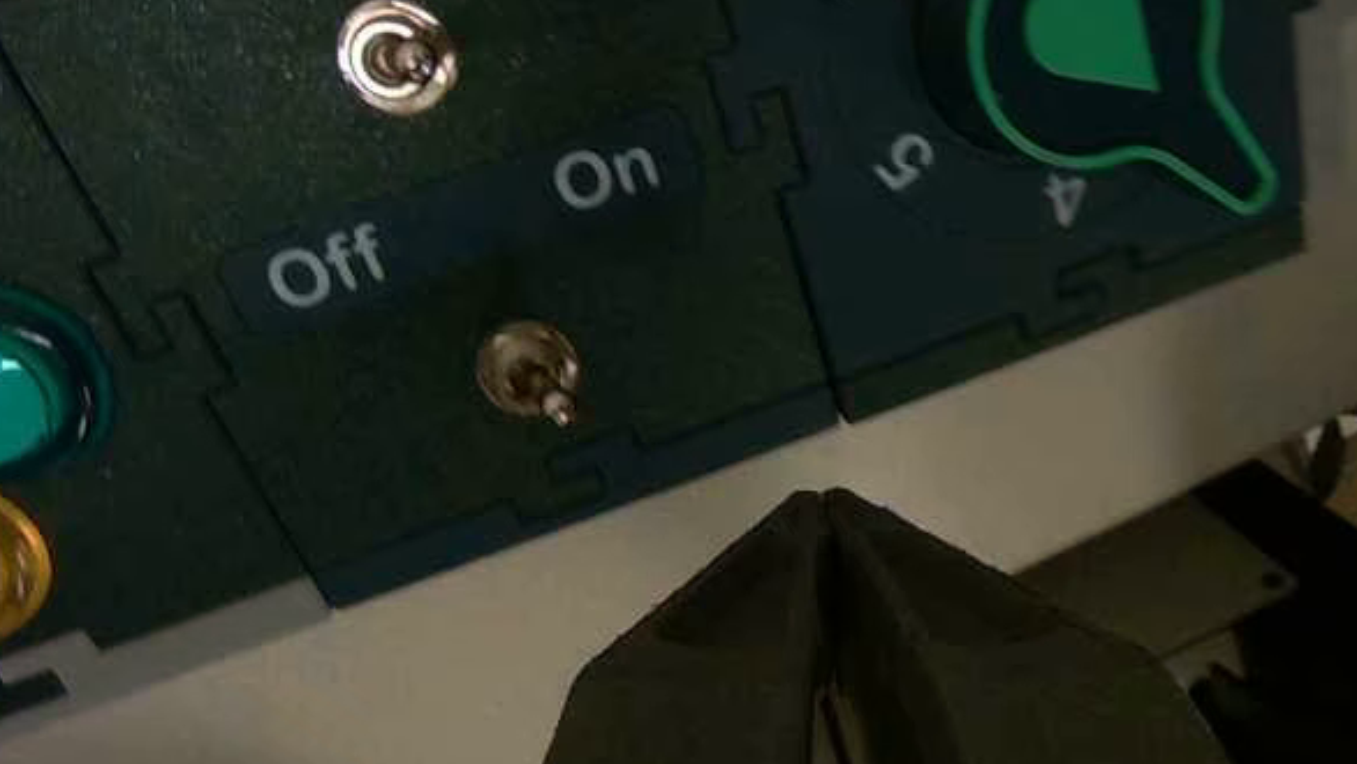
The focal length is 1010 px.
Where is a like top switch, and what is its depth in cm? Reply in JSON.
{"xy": [394, 54], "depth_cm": 14.9}
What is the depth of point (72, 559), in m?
0.166
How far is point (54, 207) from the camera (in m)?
0.146
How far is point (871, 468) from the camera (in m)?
0.295
